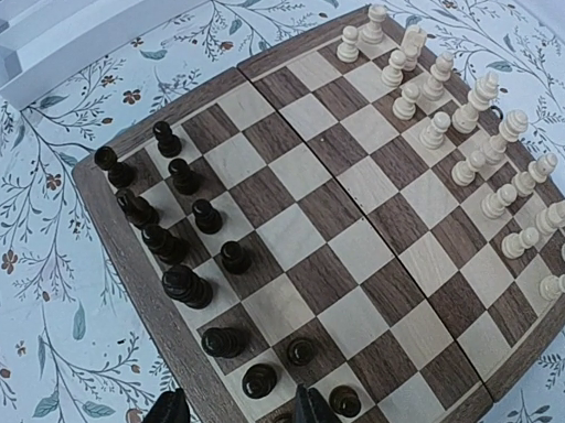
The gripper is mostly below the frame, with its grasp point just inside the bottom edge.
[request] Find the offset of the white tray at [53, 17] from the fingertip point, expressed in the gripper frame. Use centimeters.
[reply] left by 19.9 cm; up by 13.7 cm; forward by 34.3 cm
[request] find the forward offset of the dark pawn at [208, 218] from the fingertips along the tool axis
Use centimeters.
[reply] 12.5 cm
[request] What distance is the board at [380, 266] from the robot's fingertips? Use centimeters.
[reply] 13.8 cm
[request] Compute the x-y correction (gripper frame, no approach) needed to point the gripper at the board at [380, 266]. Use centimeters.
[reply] right by 8.3 cm; down by 2.6 cm
